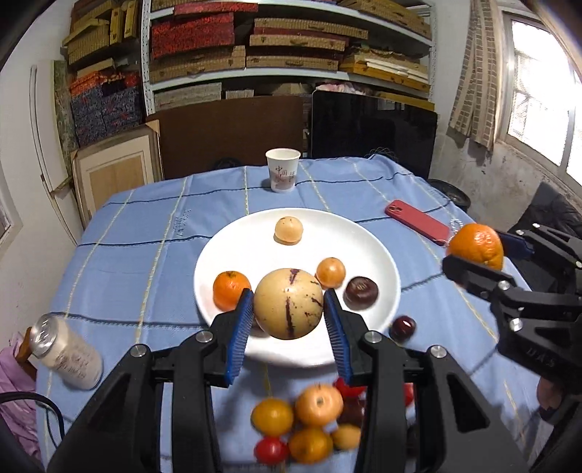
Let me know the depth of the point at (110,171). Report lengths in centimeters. Approx. 93.1 cm.
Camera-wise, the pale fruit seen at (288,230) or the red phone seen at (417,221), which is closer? The pale fruit.
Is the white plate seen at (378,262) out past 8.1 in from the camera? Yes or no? Yes.
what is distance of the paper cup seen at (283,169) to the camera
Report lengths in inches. Approx. 17.2 in.
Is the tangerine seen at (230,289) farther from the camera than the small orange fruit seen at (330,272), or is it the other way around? The small orange fruit.
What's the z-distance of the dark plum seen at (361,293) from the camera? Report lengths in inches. Approx. 9.6 in.
